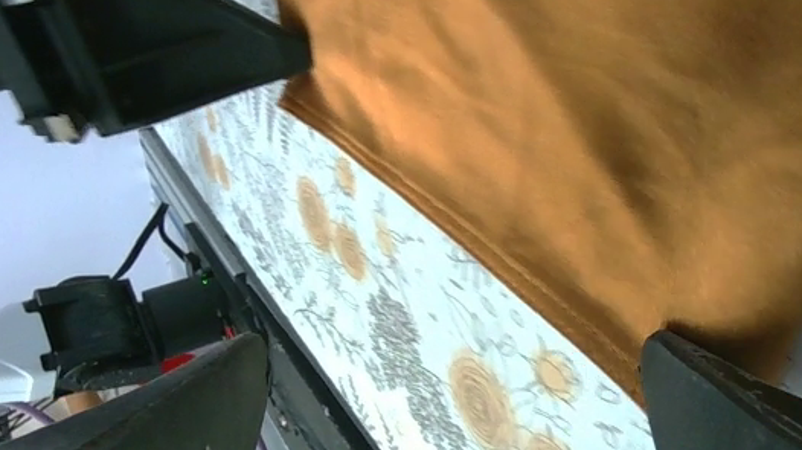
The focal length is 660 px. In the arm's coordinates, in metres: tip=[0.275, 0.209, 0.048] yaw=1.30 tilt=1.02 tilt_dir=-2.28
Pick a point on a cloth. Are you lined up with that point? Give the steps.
Cloth: pixel (615, 57)
Going straight down, the gripper lands at: (589, 288)
Gap right in the picture ≈ 0.001 m
Gap up in the picture ≈ 0.059 m
Picture right, in the arm's axes = (cos(yaw), sin(yaw)) = (cos(1.30), sin(1.30)) = (0.267, 0.964)
Picture up, in the arm's axes = (-sin(yaw), cos(yaw)) = (-0.964, 0.267)
Move = gap right × picture right + gap up × picture up = 0.001 × (0.267, 0.964) + 0.059 × (-0.964, 0.267) = (-0.057, 0.017) m
Target = tip + move = (0.275, 0.209) + (-0.057, 0.017) = (0.218, 0.226) m
Distance to move = √((-0.057)² + 0.017²) = 0.059 m
Lined up (within 0.02 m)? 0.059 ≥ 0.02, so no
